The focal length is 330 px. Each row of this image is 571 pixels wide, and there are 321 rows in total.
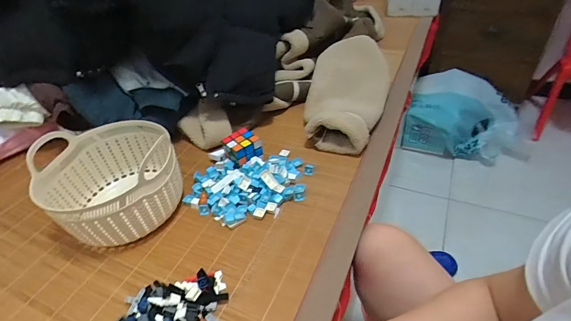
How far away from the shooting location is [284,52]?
90.6cm

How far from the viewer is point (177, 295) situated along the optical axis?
48.1cm

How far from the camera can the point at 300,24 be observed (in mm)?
927

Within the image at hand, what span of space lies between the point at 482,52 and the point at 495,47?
56 millimetres

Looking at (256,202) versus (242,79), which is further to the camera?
(242,79)

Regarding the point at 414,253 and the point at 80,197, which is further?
the point at 80,197

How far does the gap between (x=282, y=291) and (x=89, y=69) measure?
0.592m

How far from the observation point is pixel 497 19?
1338 mm

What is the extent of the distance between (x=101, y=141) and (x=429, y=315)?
2.102 ft

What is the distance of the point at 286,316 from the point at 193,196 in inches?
11.58

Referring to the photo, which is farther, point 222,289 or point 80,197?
point 80,197

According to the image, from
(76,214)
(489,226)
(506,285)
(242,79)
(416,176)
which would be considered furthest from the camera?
(416,176)

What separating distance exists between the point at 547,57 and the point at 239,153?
1.294m

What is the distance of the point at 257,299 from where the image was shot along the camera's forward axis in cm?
48.5

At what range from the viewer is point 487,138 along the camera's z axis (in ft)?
4.467

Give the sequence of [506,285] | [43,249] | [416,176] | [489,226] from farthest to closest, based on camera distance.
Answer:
[416,176], [489,226], [43,249], [506,285]

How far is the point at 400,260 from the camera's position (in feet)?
1.709

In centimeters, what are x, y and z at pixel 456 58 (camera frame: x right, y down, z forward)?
(72.4, -43.2, 140.6)

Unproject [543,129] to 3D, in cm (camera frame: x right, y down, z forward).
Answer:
(105.2, -12.7, 135.6)

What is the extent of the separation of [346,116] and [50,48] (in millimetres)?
626

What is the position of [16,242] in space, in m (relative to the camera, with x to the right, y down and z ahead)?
(-0.496, 0.151, 0.614)

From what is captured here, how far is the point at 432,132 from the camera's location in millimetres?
1320

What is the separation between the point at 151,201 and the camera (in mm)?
543
